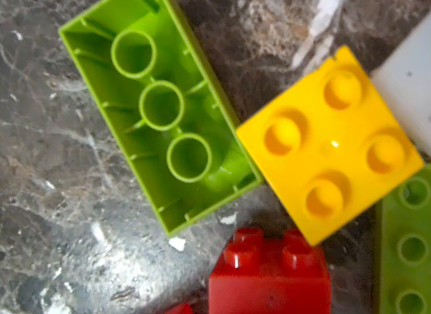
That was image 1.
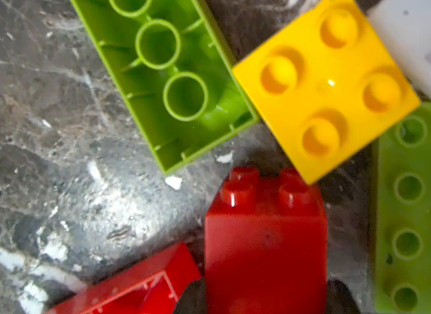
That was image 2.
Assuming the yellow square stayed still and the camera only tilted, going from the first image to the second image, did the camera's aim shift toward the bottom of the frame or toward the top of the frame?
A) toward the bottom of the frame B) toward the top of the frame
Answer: A) toward the bottom of the frame
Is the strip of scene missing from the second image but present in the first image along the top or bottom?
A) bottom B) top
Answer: B) top
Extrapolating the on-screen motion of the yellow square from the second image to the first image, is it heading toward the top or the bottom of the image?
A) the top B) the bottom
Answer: B) the bottom
